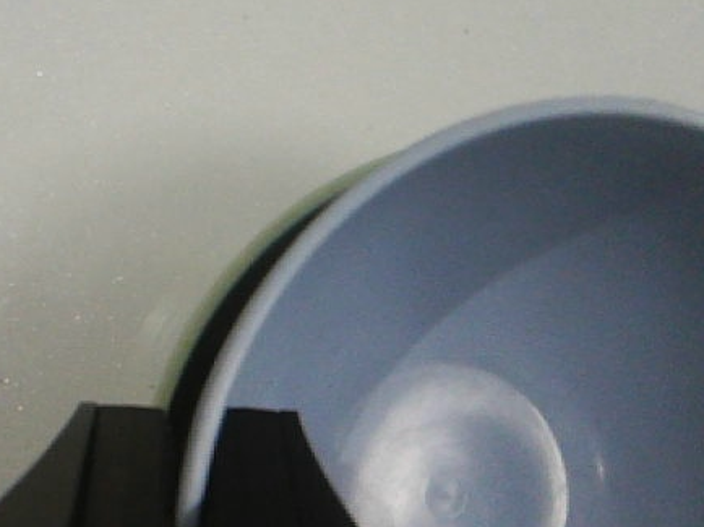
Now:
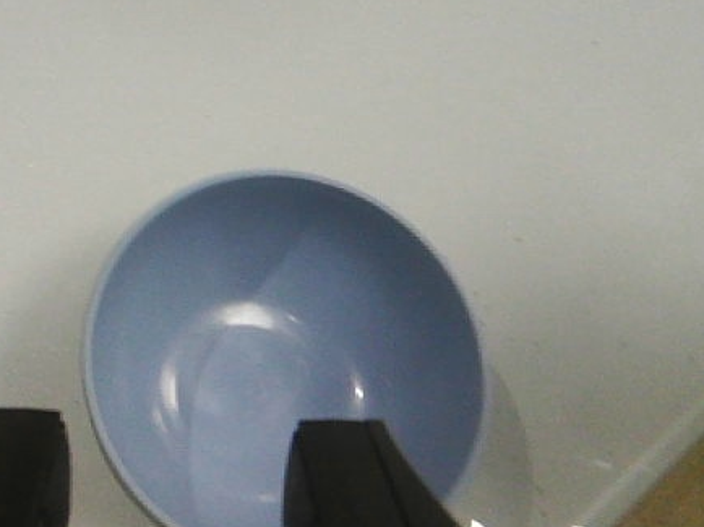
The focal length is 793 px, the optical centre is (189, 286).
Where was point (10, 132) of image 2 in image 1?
out of view
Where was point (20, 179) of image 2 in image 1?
[48, 71]
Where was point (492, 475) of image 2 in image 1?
out of view
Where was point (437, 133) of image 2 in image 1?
out of view
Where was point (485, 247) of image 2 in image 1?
out of view
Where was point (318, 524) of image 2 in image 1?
on the gripper
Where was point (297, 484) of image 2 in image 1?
on the gripper
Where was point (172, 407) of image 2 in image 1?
out of view
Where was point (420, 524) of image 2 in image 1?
on the gripper
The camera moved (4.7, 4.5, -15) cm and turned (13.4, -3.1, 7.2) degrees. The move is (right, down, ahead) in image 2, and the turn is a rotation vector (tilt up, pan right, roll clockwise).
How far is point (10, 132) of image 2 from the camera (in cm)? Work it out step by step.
Match in image 1: out of view, so can't triangulate
Depth ≈ 35.0 cm
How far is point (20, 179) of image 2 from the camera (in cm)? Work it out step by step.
Match in image 1: (48, 71)
Lens distortion: small
Corrected for the turn = (48, 71) rotated by (-13.4, 3.1, -7.2) degrees = (82, 278)
Disparity in y = 278 - 179 = 99 px
Pixels from centre = 278 - 286 = -8 px
Depth = (focal length * move down - pixels from centre * move ahead) / disparity = (793 * 4.5 - (-8) * (-15)) / 99 = (3568.5 - 120) / 99 = 3448.5 / 99 = 34.8 cm
